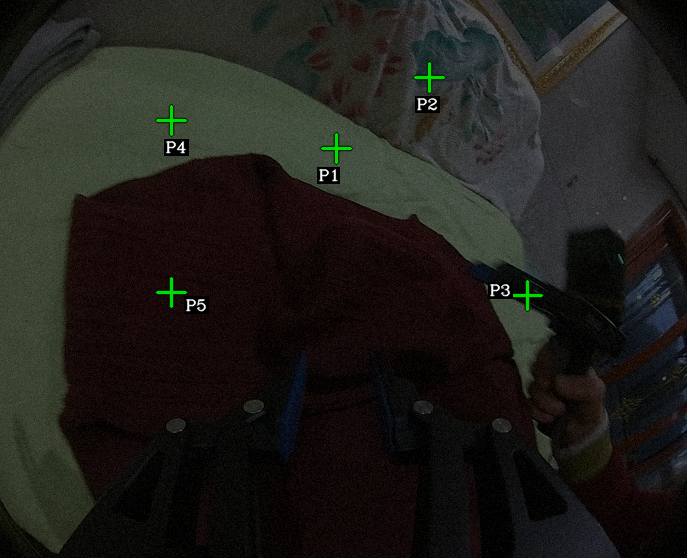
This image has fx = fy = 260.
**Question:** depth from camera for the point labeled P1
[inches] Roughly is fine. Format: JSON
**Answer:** {"estimate_in": 13}

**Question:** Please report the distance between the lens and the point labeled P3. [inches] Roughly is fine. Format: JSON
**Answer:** {"estimate_in": 7}

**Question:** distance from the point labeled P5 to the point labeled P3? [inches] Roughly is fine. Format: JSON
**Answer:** {"estimate_in": 10}

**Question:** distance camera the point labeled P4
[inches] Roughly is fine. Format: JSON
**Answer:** {"estimate_in": 7}

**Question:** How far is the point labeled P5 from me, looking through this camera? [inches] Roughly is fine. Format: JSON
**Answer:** {"estimate_in": 5}

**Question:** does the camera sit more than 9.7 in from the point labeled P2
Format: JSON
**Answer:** {"estimate": true}

